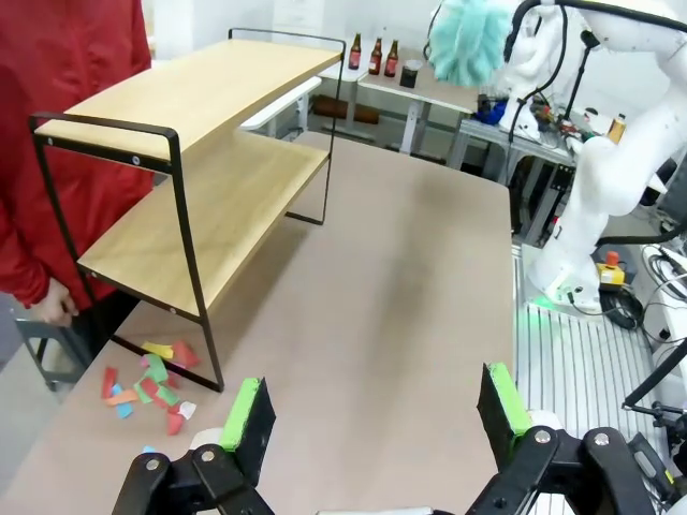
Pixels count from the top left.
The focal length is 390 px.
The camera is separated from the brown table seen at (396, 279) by 68.4 cm.
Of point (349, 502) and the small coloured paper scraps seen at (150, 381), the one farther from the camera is the small coloured paper scraps seen at (150, 381).
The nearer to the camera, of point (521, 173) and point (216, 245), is point (216, 245).
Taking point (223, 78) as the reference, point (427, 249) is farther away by 36.8 cm.
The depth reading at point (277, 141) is 66.8 cm.
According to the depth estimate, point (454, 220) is 84.6 cm from the camera.
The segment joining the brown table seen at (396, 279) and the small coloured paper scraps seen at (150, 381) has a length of 43.6 cm.
